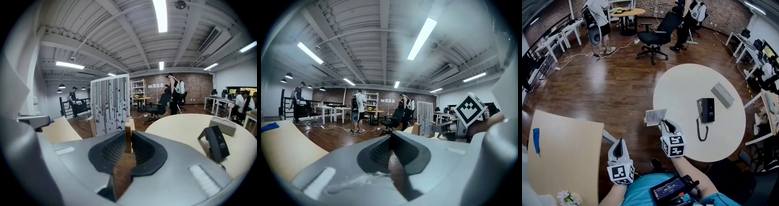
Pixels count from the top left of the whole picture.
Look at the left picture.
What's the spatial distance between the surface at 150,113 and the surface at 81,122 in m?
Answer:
3.16 meters
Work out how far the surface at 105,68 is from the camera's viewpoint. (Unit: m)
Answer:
3.83 meters
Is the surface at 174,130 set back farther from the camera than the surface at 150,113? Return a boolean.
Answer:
False
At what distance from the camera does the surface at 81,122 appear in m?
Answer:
2.19 meters
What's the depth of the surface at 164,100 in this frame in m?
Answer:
1.68 meters
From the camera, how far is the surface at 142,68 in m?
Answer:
4.30 meters
